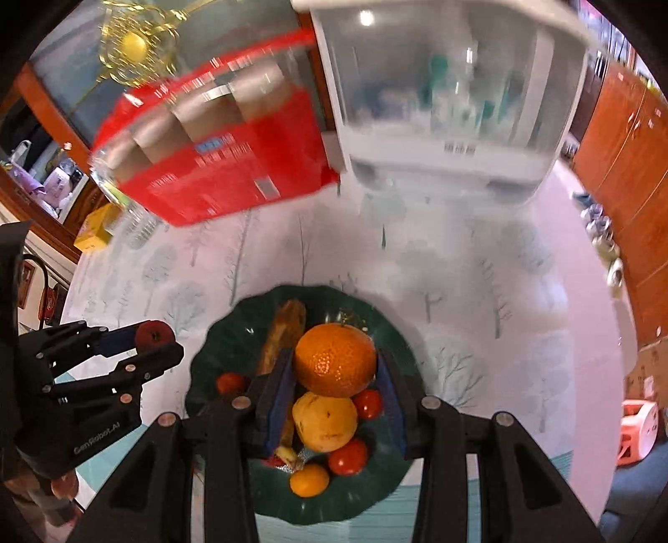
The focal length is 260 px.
Question: depth from camera for pixel (534,404)
Tell me briefly.
Answer: Approximately 18.3 cm.

Question: I'd like the distance from the camera to the small orange fruit near (309,479). Answer in a sentence.
Answer: It's about 17.3 cm away.

Question: Depth estimate for the tangerine near (336,359), please. Tell me briefly.
Answer: Estimated at 10.3 cm.

Question: Is pixel (140,219) nearer to the point the photo was taken from than pixel (498,302)?
Answer: no

Question: Hey, which is nearer the camera, pixel (354,350) or pixel (285,184)? Answer in a sentence.
Answer: Pixel (354,350) sits closer.

Question: Ranking pixel (533,283) and pixel (154,341) by distance from the camera, which comes out farther? Answer in a sentence.
Answer: Pixel (533,283) lies farther out.

Question: What's the as-the-crow-flies distance from the small orange fruit near (309,479) to the tangerine near (336,359)? Answer in a sentence.
Answer: That's roughly 15.5 cm.

